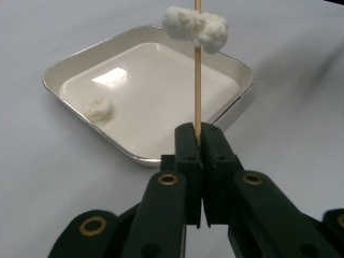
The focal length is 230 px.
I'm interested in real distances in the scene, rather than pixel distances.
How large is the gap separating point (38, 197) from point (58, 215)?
20 mm

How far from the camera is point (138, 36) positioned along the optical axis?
269 mm

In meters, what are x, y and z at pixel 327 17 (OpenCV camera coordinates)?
(0.245, -0.176, 0.366)

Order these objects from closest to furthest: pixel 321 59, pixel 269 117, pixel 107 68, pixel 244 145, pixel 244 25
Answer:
pixel 244 145
pixel 269 117
pixel 107 68
pixel 321 59
pixel 244 25

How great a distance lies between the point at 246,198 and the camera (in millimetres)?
61

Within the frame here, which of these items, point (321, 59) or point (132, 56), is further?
point (321, 59)

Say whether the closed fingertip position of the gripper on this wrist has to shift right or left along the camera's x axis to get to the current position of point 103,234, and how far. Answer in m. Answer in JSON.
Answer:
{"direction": "left", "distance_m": 0.025}

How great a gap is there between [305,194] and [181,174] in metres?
0.128

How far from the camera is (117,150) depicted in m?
0.175

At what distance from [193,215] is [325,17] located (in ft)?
1.394

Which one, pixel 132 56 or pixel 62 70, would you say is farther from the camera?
pixel 132 56

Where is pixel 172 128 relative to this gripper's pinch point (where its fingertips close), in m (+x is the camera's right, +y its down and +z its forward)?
(-0.009, -0.008, 0.077)

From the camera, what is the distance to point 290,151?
0.603ft

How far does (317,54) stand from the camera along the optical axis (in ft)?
0.949

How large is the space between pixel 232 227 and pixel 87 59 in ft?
0.704

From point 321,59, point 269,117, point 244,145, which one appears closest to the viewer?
point 244,145

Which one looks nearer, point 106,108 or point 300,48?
point 106,108

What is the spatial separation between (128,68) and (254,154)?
0.491ft

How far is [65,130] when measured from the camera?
18.5cm

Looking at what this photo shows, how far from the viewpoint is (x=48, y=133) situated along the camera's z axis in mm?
182

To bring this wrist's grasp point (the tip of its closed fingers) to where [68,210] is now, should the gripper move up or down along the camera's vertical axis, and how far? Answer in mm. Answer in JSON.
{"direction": "down", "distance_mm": 43}

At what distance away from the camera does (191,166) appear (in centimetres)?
7.7

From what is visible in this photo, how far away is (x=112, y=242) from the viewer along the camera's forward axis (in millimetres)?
53

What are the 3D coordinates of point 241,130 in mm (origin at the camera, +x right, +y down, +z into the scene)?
(58, 1, 196)

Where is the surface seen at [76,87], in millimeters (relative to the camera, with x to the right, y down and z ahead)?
(-90, -39, 217)

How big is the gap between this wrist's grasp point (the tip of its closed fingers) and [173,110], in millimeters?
94
